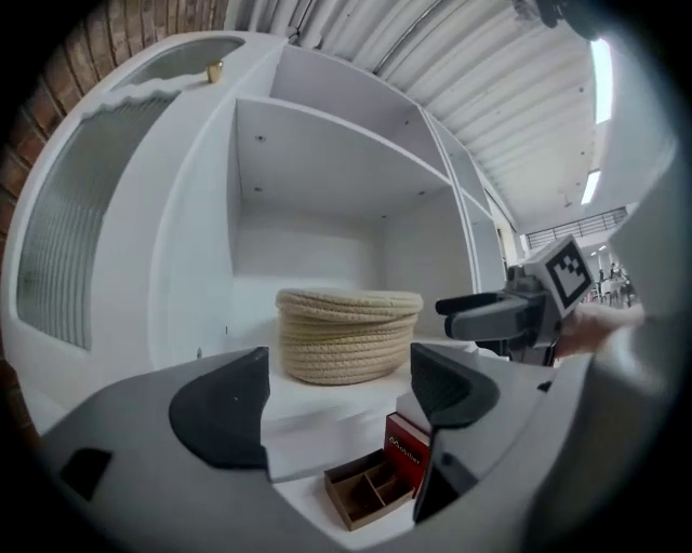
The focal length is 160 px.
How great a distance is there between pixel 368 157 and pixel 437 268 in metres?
0.25

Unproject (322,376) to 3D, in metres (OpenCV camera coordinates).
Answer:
(-0.024, 0.109, 0.154)

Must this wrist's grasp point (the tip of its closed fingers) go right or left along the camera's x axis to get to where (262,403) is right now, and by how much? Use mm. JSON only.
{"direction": "left", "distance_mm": 50}

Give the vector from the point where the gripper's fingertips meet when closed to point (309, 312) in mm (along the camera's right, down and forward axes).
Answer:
(-43, -15, 45)

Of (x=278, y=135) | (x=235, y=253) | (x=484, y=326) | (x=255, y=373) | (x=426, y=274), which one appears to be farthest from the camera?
(x=426, y=274)

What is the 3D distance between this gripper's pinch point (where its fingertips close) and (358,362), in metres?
0.07

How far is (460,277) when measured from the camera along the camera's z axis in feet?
0.89

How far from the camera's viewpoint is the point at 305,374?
15.5cm

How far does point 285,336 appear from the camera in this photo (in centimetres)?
16.7

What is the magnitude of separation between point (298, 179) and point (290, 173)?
0.02m

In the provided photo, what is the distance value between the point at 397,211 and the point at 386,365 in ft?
1.18

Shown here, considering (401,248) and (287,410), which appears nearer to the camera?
(287,410)

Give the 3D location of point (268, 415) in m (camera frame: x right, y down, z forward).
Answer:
(-0.060, 0.112, 0.097)

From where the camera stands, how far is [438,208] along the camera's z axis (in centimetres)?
30.8

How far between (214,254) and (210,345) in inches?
4.29

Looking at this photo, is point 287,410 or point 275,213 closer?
point 287,410

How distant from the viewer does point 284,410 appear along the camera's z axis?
4.14 inches

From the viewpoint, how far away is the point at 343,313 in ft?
0.52

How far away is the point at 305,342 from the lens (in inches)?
6.25

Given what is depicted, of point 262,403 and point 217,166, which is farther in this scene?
point 217,166

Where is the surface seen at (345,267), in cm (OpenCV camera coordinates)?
(0.0, -1.6, 41.7)

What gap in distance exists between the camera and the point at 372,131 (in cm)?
43.1

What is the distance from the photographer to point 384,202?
35.5cm

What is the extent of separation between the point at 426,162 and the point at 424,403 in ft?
1.49

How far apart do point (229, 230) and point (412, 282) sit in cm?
39.2

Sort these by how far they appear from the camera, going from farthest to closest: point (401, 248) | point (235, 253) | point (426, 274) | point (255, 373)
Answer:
point (401, 248), point (426, 274), point (235, 253), point (255, 373)

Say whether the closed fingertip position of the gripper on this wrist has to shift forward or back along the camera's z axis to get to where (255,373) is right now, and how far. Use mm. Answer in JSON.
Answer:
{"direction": "back", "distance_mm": 47}
